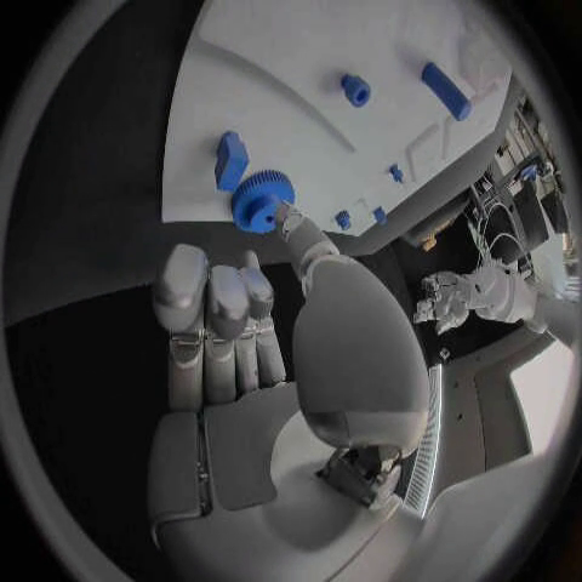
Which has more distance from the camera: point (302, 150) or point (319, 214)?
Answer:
Point (319, 214)
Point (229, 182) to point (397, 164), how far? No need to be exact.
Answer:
Roughly 21 centimetres
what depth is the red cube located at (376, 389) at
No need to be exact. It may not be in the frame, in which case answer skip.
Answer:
skip
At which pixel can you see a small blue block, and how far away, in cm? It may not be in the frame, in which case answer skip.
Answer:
(232, 159), 7 centimetres
